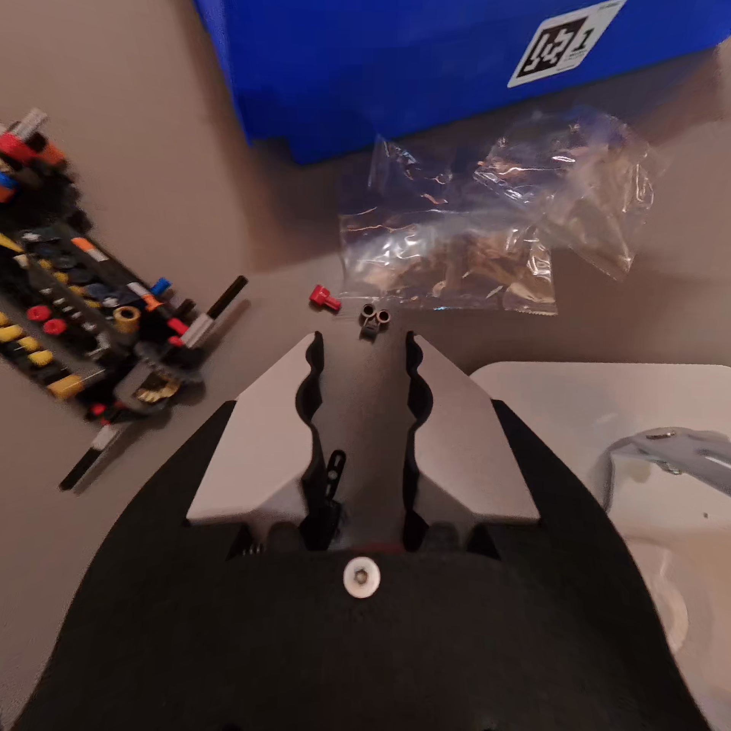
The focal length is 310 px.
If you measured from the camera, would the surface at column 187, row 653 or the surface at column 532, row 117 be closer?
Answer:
the surface at column 187, row 653
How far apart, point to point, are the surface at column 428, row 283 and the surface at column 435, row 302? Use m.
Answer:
approximately 0.011m
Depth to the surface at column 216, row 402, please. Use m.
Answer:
approximately 0.150m
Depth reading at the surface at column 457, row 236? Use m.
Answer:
approximately 0.161m
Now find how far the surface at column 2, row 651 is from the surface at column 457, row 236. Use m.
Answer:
approximately 0.283m
